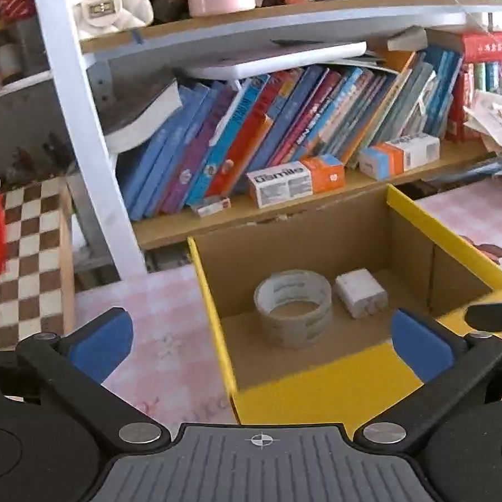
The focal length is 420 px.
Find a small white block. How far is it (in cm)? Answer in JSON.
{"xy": [360, 292], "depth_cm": 44.3}
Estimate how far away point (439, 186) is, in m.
0.749
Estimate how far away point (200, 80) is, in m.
0.599
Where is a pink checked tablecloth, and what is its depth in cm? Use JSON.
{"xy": [156, 327], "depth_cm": 47.8}
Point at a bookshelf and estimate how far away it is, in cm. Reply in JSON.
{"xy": [318, 9], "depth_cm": 52.4}
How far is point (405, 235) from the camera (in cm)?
45.1
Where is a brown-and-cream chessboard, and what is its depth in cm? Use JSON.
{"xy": [24, 265], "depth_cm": 45.9}
